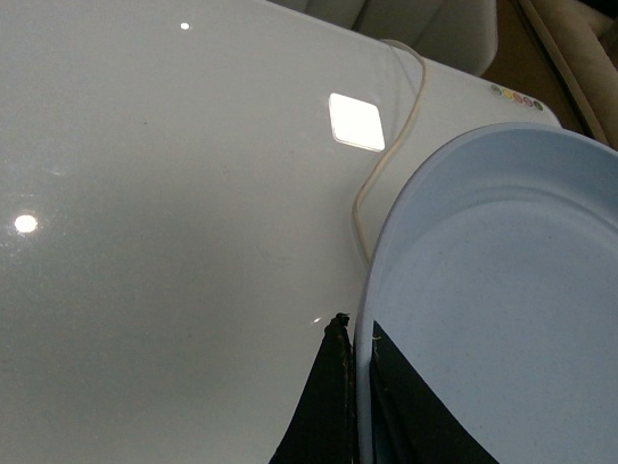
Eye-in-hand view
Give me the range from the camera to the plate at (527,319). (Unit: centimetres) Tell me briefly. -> The plate at (527,319) sits about 14.2 centimeters away.
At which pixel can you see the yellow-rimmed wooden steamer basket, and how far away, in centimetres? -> No yellow-rimmed wooden steamer basket in view, so I can't say.
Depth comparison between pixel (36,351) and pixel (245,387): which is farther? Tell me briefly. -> Pixel (245,387), it's more distant.
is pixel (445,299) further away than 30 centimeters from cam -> No.
